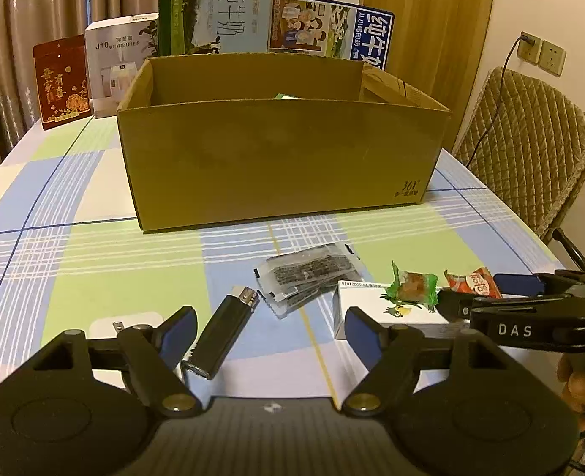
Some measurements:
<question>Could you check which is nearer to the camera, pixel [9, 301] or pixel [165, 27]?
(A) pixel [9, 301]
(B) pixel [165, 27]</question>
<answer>A</answer>
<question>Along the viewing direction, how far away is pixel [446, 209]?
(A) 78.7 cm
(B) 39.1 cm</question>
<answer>B</answer>
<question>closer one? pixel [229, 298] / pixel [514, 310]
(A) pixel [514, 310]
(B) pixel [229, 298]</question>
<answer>A</answer>
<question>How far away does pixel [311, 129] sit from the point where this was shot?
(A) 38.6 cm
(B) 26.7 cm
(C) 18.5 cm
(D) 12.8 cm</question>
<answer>B</answer>
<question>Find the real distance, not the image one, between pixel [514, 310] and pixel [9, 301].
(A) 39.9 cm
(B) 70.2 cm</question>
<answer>A</answer>
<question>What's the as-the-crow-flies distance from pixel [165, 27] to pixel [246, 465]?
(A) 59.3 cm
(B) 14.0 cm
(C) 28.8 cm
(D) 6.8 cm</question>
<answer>A</answer>
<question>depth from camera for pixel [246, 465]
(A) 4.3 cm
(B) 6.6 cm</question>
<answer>A</answer>
